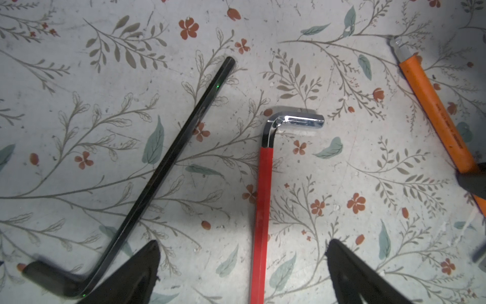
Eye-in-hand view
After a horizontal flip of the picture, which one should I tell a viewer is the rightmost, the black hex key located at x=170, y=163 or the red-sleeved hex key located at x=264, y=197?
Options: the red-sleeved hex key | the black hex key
the black hex key

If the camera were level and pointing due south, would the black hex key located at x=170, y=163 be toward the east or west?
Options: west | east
east

